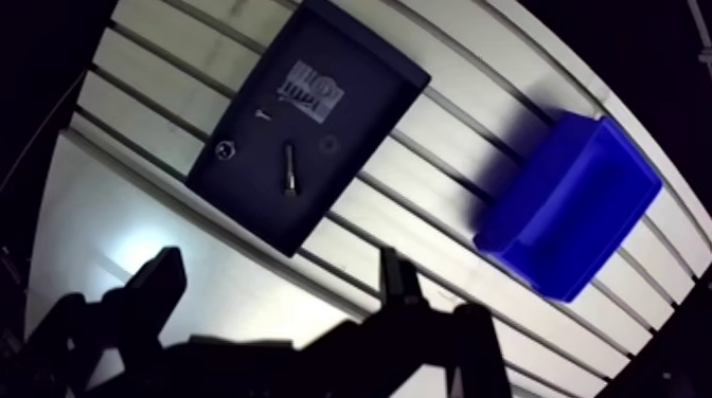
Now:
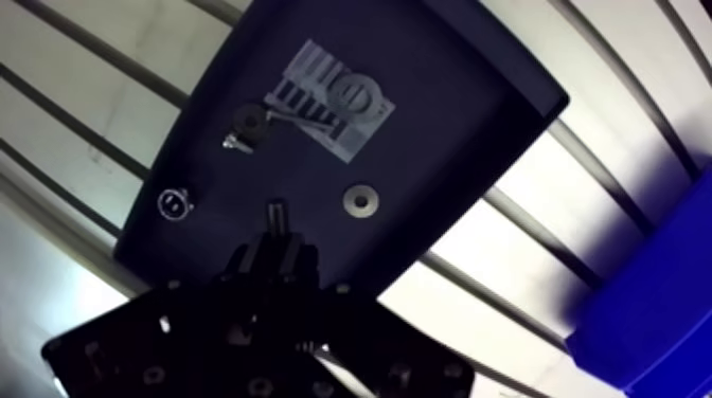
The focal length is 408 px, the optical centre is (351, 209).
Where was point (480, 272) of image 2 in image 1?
[405, 190]
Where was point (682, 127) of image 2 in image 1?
[532, 93]
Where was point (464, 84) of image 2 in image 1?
[379, 78]
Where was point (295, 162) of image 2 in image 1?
[293, 124]
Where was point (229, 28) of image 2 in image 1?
[259, 56]
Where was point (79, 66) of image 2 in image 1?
[167, 74]
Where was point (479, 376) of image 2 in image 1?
[420, 276]
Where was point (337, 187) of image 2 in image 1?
[316, 137]
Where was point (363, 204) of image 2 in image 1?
[330, 146]
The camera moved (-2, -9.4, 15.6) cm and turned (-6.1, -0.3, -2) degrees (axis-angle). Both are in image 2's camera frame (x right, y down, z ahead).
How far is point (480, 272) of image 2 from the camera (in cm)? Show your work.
Match in image 1: (405, 190)
Lens distortion: small
With the camera's turn undone = (405, 190) rotated by (6.1, 0.3, 2) degrees = (409, 148)
Disparity in y = 148 - 272 = -124 px
Pixels from centre = 148 - 209 = -61 px
Depth = (focal length * move down - pixels from centre * move ahead) / disparity = (408 * (-9.4) - (-61) * 15.6) / (-124) = (-3835.2 - (-951.6)) / (-124) = -2883.6 / (-124) = 23.3 cm
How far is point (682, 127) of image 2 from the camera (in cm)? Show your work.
Match in image 1: (532, 93)
Lens distortion: too large to triangulate
Depth ~ 17.9 cm
